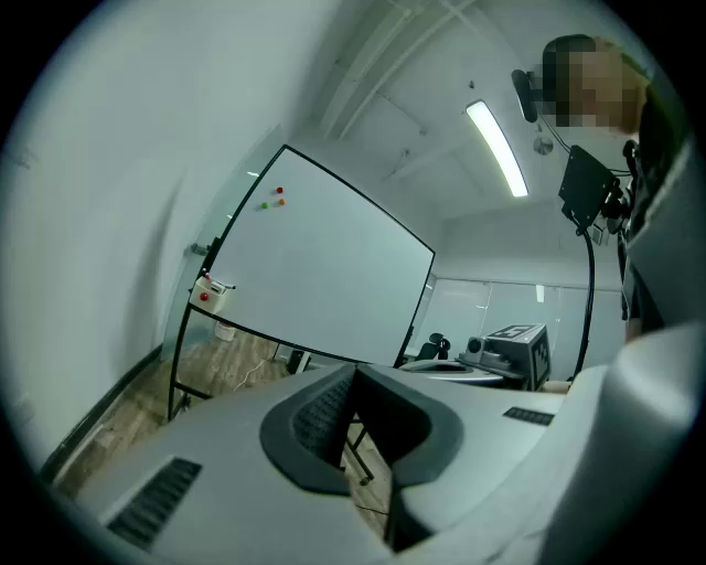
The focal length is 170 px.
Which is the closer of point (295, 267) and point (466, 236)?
point (295, 267)

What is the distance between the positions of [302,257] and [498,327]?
3.12 meters

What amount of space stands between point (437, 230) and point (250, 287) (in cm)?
378.1

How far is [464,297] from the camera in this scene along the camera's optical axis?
2780 millimetres

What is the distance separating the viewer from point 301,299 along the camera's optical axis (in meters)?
0.77

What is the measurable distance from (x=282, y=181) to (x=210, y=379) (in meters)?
1.68

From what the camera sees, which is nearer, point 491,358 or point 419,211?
point 491,358

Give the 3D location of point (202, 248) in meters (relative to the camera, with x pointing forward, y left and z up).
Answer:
(1.052, 1.173, 0.260)

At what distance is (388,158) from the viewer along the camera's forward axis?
252.7 centimetres

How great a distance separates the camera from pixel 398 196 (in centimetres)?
288.8

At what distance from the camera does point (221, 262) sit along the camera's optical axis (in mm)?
610

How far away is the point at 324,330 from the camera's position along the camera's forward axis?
0.82 metres

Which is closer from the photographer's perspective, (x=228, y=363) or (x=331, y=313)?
(x=331, y=313)

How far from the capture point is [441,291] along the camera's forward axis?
3.19 meters

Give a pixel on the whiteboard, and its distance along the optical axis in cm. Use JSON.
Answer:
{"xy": [320, 276], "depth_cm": 80.2}

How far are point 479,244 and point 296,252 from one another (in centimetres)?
351.1

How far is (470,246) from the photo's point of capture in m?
2.92

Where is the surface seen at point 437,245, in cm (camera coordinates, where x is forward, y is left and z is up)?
(338.8, -191.1, 79.6)
